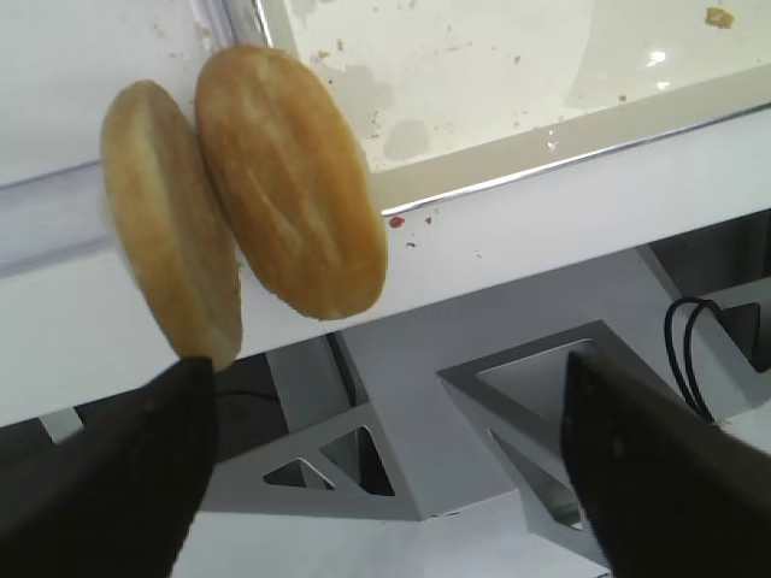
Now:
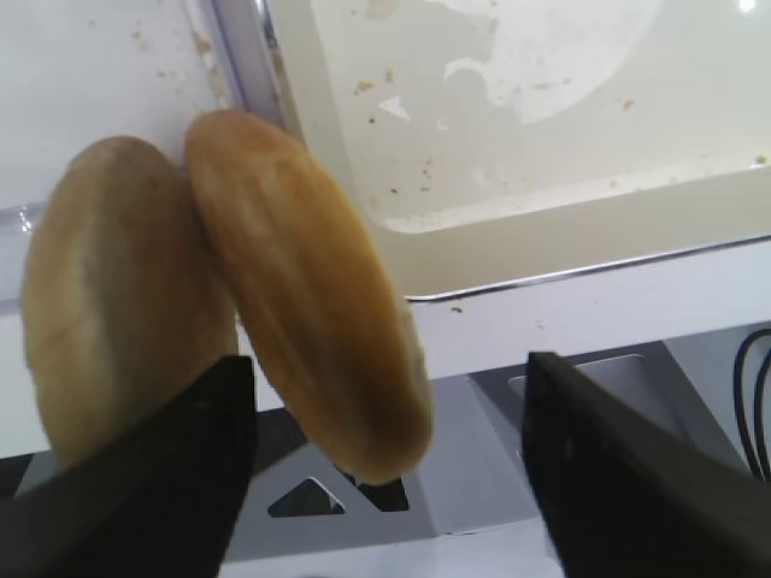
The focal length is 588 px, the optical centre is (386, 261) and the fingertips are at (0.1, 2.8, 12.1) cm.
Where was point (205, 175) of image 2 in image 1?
[214, 97]
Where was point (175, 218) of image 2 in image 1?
[188, 145]
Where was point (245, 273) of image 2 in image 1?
[245, 170]
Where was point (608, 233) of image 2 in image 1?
[516, 155]
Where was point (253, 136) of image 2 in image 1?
[251, 48]
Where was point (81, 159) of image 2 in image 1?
[127, 87]
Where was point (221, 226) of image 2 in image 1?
[225, 137]
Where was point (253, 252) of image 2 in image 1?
[253, 138]
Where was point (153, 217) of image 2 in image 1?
[177, 139]
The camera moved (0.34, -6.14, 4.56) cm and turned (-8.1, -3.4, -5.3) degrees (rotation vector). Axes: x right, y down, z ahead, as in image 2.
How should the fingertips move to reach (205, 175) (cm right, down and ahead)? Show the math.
Match in image 1: (214, 97)
Lens distortion: small
Corrected for the turn = (214, 97) rotated by (8.1, 3.4, 5.3) degrees = (264, -8)
Parallax in y = -8 - 175 = -183 px
Pixels from centre = -8 - 261 = -269 px
Depth = (focal length × move down - pixels from centre × move ahead) / parallax = (588 × (-6.14) - (-269) × 4.56) / (-183) = (-3610.32 - (-1226.64)) / (-183) = -2383.68 / (-183) = 13.0 cm
Right of the camera = (x - centre x) × depth / focal length = (205 - 386) × 13.0 / 588 = -4.0 cm
Down from the camera = (y - centre y) × depth / focal length = (175 - 261) × 13.0 / 588 = -1.9 cm
Offset = (right, down, depth) - fingertips = (-4.0, -1.9, 13.0) - (0.1, 2.8, 12.1) = (-4.1, -4.7, 0.9) cm
Between the fingers? no
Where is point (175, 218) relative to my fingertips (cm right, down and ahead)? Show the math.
Match in image 1: (188, 145)
Lens distortion: small
Corrected for the turn = (188, 145) rotated by (8.1, 3.4, 5.3) degrees = (235, 42)
Parallax in y = 42 - 218 = -176 px
Pixels from centre = 42 - 261 = -219 px
Depth = (focal length × move down - pixels from centre × move ahead) / parallax = (588 × (-6.14) - (-219) × 4.56) / (-176) = (-3610.32 - (-998.64)) / (-176) = -2611.68 / (-176) = 14.8 cm
Right of the camera = (x - centre x) × depth / focal length = (175 - 386) × 14.8 / 588 = -5.3 cm
Down from the camera = (y - centre y) × depth / focal length = (218 - 261) × 14.8 / 588 = -1.1 cm
Offset = (right, down, depth) - fingertips = (-5.3, -1.1, 14.8) - (0.1, 2.8, 12.1) = (-5.4, -3.9, 2.7) cm
Between the fingers? no
